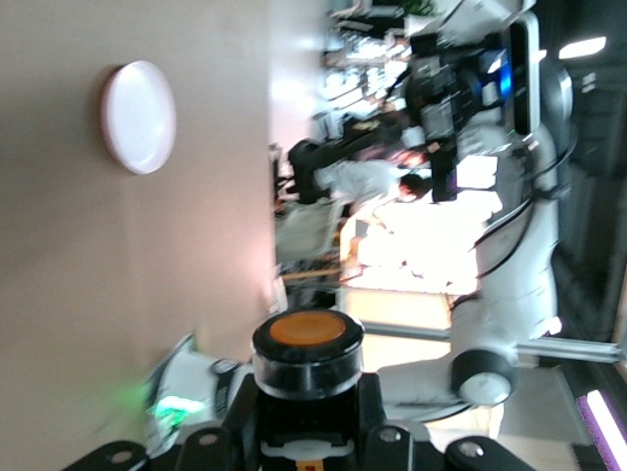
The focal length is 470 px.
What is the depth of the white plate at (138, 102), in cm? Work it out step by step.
Physical size: about 18.8 cm
Opposite edges: (139, 60), (139, 173)
Size in pixels = 173 - 60 = 113 px
Distance = focal length * physical size / size in pixels = 470 * 18.8 / 113 = 78.2 cm
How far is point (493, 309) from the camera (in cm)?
66.0
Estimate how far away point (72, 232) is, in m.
0.674
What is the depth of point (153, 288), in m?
0.890
